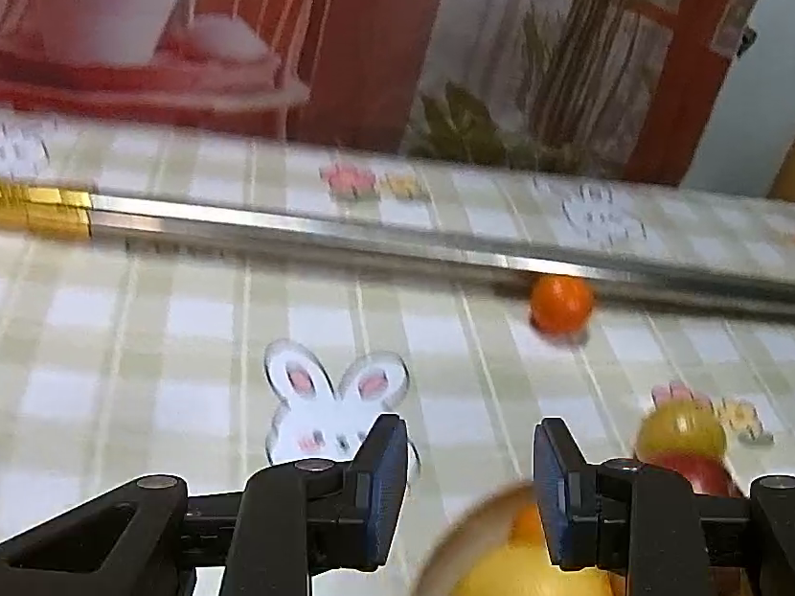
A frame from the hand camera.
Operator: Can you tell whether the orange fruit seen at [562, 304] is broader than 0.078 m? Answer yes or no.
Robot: no
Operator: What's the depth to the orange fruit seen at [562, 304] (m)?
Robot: 0.394 m
